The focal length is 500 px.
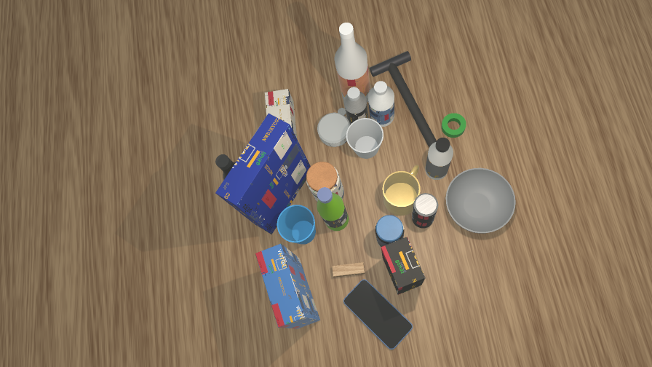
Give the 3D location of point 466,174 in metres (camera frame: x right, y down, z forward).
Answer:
(0.337, -0.022, 1.189)

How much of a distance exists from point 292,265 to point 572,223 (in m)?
0.659

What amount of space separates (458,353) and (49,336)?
100.1 cm

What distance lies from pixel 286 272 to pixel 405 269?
0.803 feet

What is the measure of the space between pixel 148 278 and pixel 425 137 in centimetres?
78.4

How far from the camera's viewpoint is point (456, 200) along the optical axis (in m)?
1.204

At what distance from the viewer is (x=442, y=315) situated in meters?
1.141

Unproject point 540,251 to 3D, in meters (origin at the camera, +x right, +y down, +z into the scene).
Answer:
(0.497, 0.158, 1.154)

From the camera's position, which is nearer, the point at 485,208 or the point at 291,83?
the point at 485,208

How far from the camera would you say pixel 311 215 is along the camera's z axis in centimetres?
116.6

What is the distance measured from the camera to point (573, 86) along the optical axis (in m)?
1.259

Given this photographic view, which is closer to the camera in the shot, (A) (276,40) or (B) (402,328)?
(B) (402,328)

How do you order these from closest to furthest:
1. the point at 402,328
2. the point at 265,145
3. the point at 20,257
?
the point at 265,145 → the point at 402,328 → the point at 20,257

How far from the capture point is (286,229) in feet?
3.939

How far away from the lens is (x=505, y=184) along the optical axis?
3.829 feet

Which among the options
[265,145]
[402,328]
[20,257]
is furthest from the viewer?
[20,257]

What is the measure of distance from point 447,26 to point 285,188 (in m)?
0.639

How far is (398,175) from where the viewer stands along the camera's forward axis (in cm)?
118.7

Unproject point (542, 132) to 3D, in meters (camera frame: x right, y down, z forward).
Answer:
(0.537, -0.127, 1.235)

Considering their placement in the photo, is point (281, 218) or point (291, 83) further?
point (291, 83)

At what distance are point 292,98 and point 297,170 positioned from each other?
0.246 meters

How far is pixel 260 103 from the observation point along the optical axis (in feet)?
4.467

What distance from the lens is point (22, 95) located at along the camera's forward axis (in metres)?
1.473
